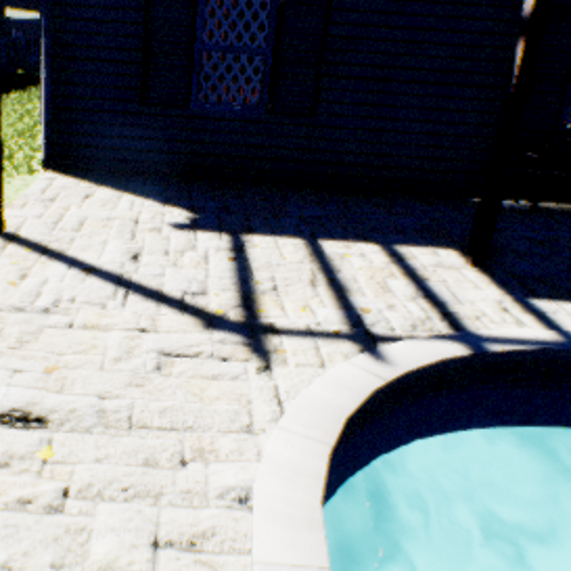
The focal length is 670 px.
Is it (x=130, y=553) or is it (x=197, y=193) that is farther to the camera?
(x=197, y=193)

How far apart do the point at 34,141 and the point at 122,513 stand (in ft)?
30.7

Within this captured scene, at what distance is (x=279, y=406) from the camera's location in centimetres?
395

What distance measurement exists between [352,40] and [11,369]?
6.94 meters

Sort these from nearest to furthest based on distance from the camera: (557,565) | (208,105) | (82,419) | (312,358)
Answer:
1. (82,419)
2. (312,358)
3. (557,565)
4. (208,105)

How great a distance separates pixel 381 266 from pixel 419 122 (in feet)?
12.3

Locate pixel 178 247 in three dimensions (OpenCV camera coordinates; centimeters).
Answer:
(-108, -37, 648)

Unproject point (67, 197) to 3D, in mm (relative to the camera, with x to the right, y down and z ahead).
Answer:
(-2666, -1071, 7779)

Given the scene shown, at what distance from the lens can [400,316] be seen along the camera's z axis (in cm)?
552

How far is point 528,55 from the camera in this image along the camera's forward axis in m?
6.34

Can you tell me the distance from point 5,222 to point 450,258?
453 centimetres

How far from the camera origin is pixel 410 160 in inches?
388

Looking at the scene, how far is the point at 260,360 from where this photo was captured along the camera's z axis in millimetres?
4460

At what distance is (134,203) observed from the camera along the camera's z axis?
7845mm

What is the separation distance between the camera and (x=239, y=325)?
16.2 ft

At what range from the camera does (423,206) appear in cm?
937

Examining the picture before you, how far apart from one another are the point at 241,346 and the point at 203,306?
0.70 m

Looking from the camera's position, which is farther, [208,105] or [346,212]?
[208,105]

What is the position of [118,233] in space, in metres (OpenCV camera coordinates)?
(-1.75, -0.54, 6.69)

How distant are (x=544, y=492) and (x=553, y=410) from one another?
0.76 meters

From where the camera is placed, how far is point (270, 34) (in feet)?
29.4

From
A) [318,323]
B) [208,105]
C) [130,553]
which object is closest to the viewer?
[130,553]

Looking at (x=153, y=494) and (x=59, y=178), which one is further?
(x=59, y=178)
